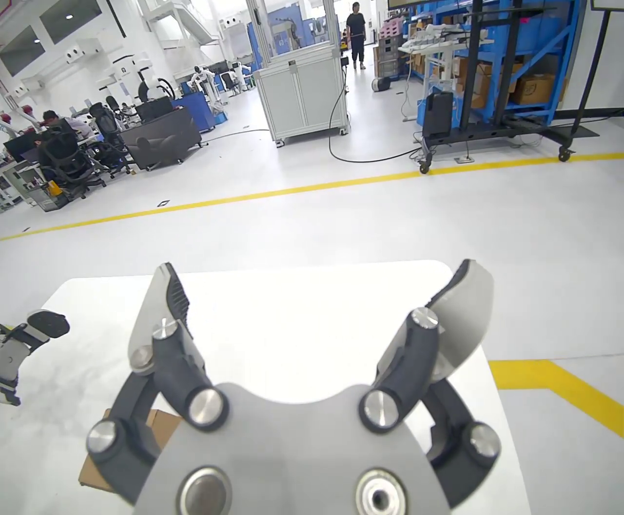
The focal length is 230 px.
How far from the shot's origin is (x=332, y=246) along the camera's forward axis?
1411 mm

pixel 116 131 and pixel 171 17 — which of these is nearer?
pixel 116 131

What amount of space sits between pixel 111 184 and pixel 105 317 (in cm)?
409.9

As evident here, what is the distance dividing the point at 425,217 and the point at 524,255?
53.3cm

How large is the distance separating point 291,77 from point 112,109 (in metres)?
2.977

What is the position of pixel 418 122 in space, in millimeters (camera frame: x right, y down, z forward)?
(1304, -1398, 2492)

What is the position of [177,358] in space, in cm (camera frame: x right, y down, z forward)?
(-3.8, 3.4, 7.0)

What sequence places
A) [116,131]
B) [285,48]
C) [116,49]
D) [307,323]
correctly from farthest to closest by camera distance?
[116,49]
[116,131]
[285,48]
[307,323]

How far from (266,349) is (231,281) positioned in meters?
0.187

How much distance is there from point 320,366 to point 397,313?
0.146 m

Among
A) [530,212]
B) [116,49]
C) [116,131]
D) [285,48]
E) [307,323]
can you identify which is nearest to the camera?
[307,323]

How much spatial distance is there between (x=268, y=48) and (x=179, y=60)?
5.121m

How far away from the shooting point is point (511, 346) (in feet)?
2.577

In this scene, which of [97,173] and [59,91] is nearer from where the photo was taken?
[97,173]

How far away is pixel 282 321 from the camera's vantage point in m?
0.405

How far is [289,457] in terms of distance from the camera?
0.050 meters

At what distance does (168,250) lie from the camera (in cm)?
174.8

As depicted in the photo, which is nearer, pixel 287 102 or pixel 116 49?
pixel 287 102

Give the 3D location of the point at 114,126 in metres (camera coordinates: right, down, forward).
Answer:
(-2.835, -1.839, 3.371)

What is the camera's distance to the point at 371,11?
4854mm

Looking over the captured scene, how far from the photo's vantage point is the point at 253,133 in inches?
142.74

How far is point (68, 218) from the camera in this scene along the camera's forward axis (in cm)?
279.6

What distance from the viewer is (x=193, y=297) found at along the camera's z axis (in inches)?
19.54
